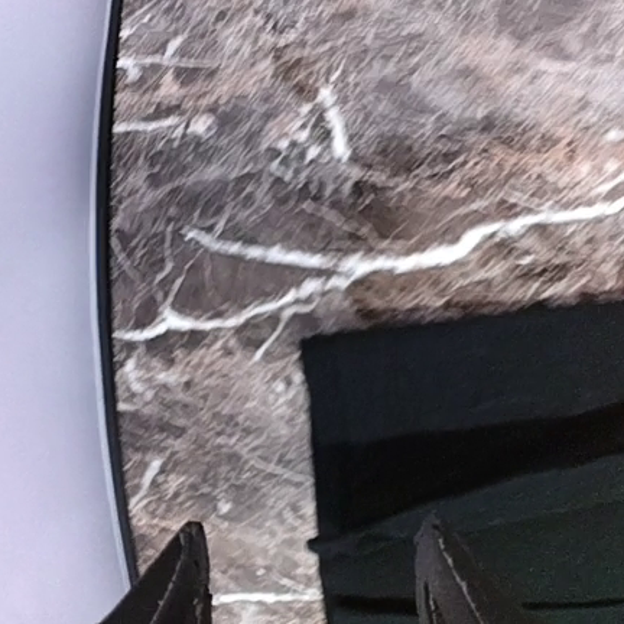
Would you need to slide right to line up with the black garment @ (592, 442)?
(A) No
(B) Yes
B
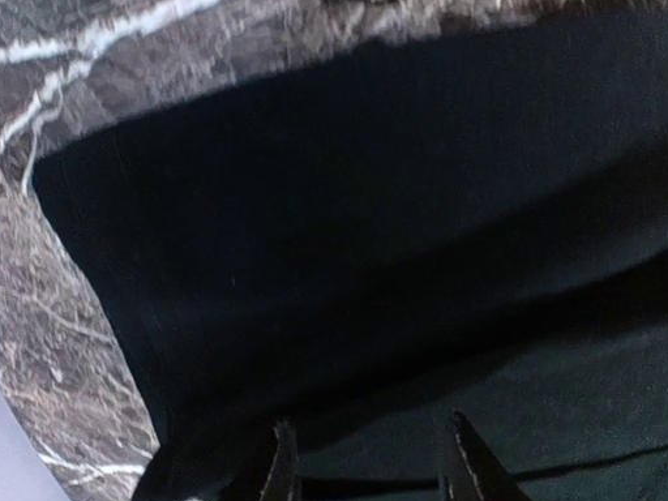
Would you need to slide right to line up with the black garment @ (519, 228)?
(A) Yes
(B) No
A
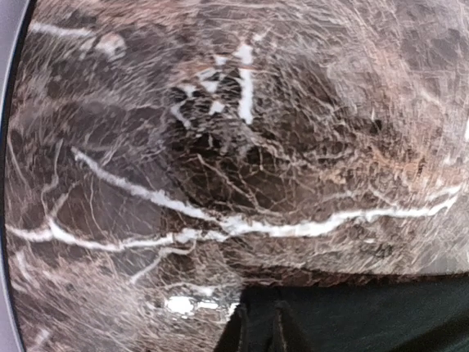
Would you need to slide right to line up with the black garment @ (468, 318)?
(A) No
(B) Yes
B
